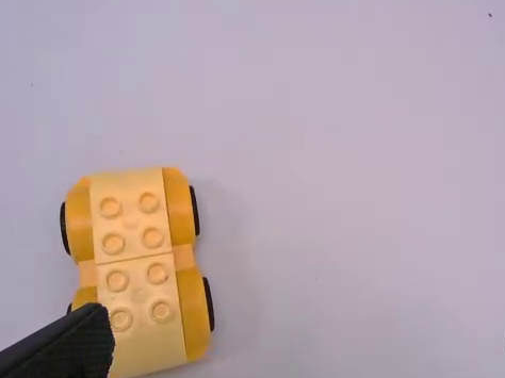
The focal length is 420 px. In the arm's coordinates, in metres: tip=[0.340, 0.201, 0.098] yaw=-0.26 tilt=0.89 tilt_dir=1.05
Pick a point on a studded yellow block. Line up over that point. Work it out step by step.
Studded yellow block: at (130, 225)
Spot straight below the gripper: (234, 338)
Gap right in the picture ≈ -0.054 m
Gap up in the picture ≈ 0.046 m
Picture right, in the arm's axes = (cos(yaw), sin(yaw)) = (cos(-0.26), sin(-0.26)) = (0.966, -0.257)
Picture up, in the arm's axes = (-sin(yaw), cos(yaw)) = (0.257, 0.966)
Move = gap right × picture right + gap up × picture up = -0.054 × (0.966, -0.257) + 0.046 × (0.257, 0.966) = (-0.040, 0.058) m
Target = tip + move = (0.340, 0.201) + (-0.040, 0.058) = (0.300, 0.259) m
Length of the move = √((-0.040)² + 0.058²) = 0.070 m
Lined up before the move (within 0.02 m)? 0.070 ≥ 0.02, so no
